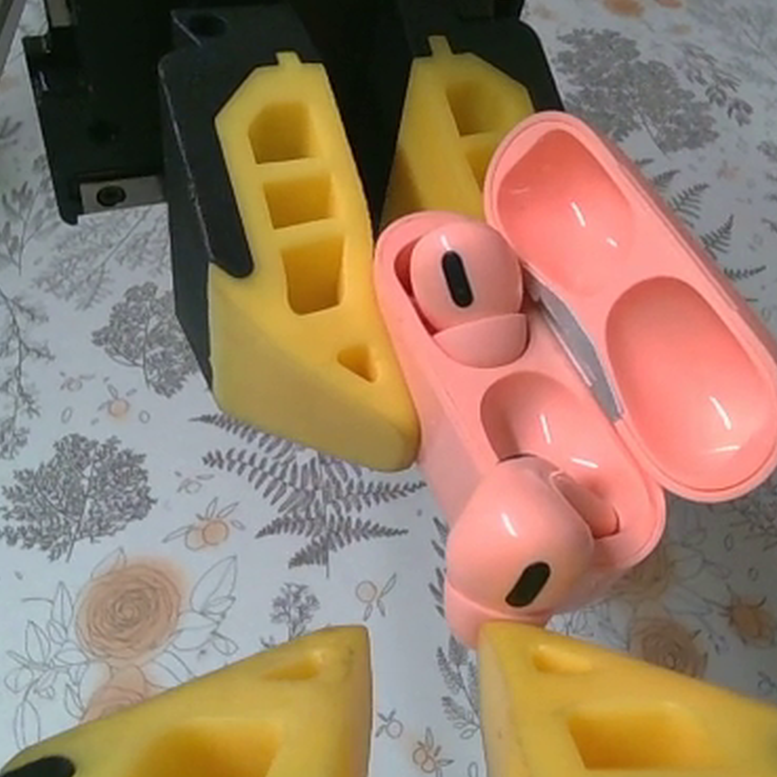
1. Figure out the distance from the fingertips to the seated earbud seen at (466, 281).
Distance from the fingertips to the seated earbud seen at (466, 281): 46 mm.
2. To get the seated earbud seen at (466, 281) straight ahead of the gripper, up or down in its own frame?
You'd move up.
